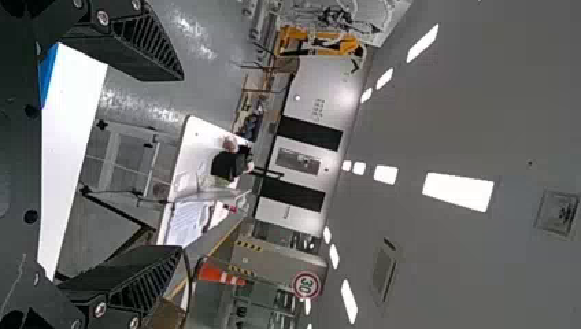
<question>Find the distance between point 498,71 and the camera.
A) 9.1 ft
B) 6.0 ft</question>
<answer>A</answer>
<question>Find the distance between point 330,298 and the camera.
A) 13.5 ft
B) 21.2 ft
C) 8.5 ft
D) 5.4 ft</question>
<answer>B</answer>
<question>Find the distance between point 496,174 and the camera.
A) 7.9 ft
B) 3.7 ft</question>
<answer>A</answer>
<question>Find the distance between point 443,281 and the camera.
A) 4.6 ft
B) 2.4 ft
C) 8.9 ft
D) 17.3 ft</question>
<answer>C</answer>
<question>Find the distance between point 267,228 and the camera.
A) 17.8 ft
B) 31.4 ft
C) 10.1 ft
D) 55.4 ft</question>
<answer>B</answer>
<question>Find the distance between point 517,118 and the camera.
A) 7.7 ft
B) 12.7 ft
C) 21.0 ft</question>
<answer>A</answer>
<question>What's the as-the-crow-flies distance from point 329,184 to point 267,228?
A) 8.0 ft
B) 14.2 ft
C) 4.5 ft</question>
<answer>A</answer>
